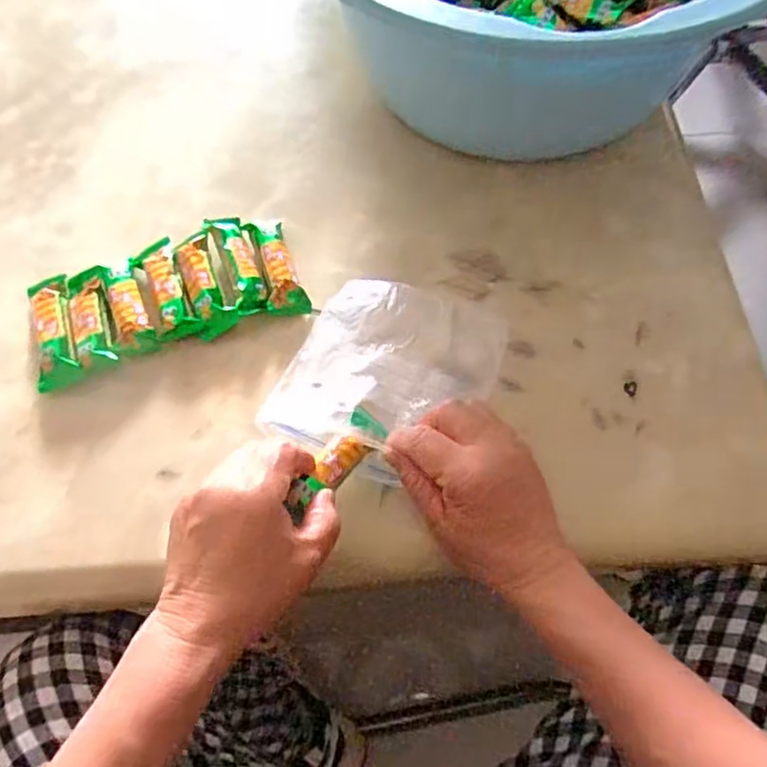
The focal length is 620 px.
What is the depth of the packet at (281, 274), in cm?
46.3
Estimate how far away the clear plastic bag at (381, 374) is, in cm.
42.6
